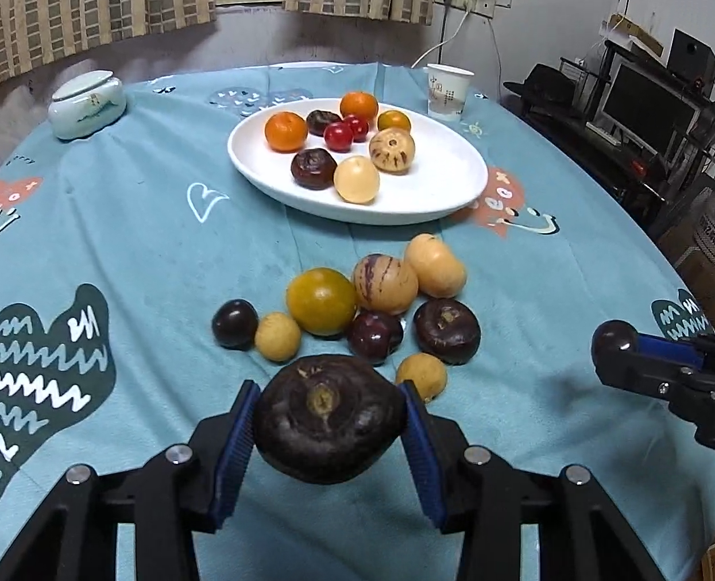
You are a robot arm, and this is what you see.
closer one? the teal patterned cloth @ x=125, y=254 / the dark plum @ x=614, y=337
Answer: The dark plum
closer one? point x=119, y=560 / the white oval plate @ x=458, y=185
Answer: Point x=119, y=560
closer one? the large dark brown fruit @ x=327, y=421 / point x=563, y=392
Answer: The large dark brown fruit @ x=327, y=421
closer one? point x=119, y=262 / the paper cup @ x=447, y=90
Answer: Point x=119, y=262
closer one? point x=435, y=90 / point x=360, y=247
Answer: Point x=360, y=247
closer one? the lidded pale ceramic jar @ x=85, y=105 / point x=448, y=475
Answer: Point x=448, y=475
